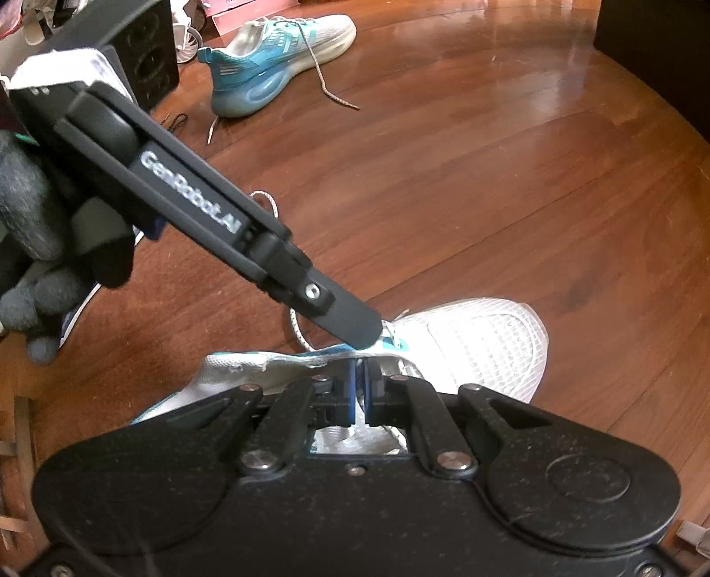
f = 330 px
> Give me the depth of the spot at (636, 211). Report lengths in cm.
23.8 cm
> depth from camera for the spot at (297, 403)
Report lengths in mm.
84 mm
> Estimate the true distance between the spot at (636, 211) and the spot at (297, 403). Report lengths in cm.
35.2 cm
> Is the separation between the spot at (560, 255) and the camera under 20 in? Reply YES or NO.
YES
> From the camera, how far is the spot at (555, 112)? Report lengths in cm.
30.6 cm
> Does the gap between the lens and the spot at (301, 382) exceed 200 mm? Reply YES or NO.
NO
